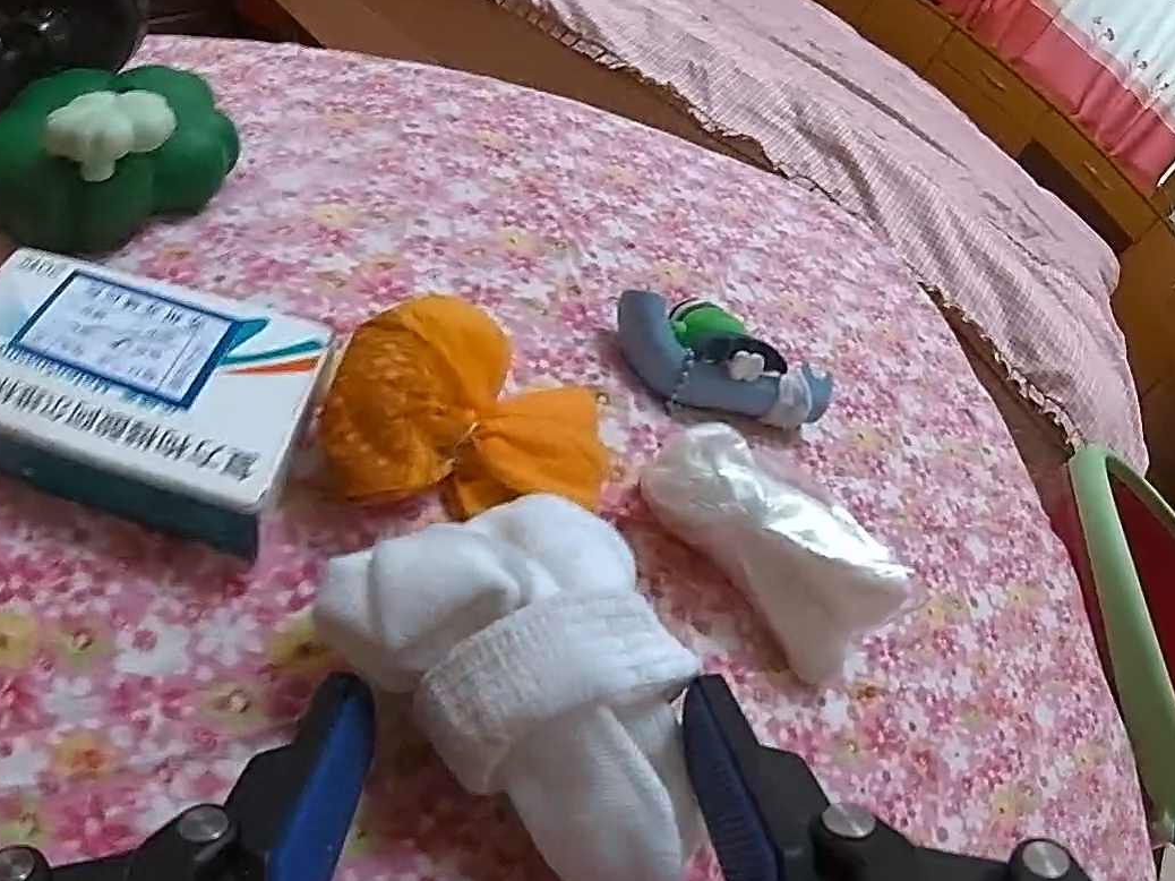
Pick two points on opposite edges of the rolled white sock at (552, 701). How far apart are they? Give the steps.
Real size ≈ 4.2 cm
Opposite edges: (465, 789), (650, 605)
Apparent size = √((650 - 465)² + (789 - 605)²) = 261 px
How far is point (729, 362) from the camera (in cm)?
18.9
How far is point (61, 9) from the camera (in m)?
0.152
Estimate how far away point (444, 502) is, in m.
0.150
